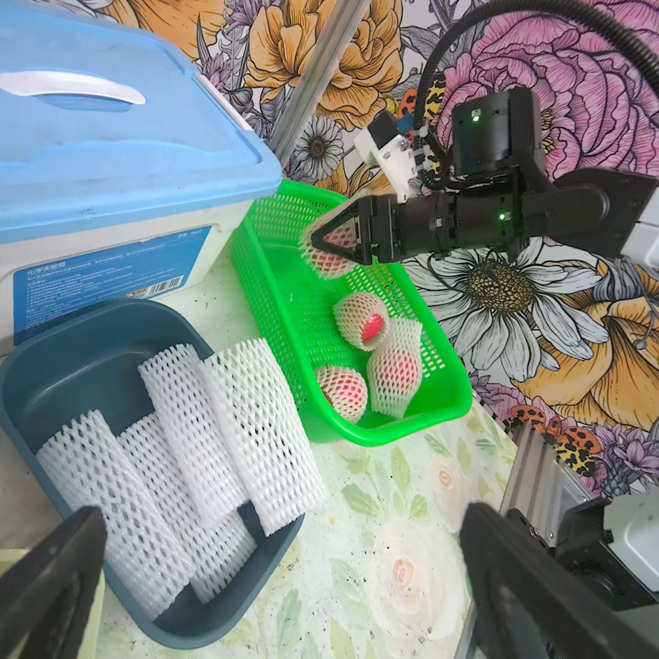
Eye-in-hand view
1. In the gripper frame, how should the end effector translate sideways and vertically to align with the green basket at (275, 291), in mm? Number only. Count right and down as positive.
(-14, 69)
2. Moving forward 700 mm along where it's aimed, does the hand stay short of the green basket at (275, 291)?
nope
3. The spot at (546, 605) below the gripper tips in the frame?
yep
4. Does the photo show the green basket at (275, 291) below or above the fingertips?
above
